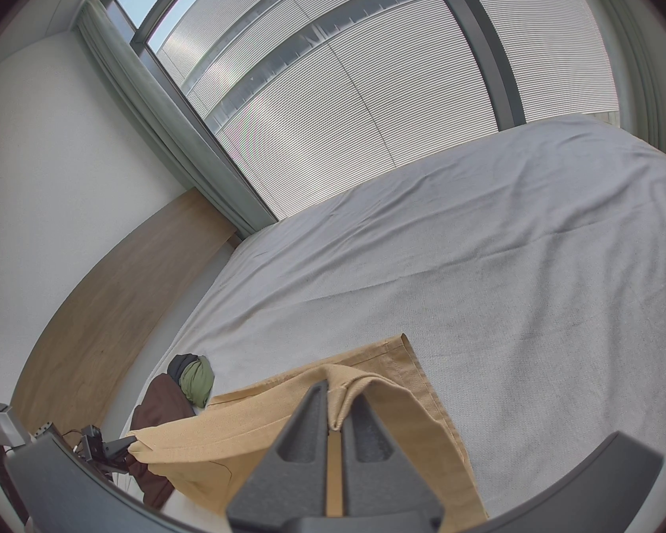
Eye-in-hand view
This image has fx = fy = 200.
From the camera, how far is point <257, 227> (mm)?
approx. 1233 mm

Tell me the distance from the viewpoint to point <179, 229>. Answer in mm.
approx. 956 mm

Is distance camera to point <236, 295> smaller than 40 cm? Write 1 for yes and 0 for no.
0

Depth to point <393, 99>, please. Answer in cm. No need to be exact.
approx. 76 cm

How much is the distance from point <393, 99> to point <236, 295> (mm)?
approx. 1057 mm

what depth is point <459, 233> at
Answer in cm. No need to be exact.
approx. 35 cm

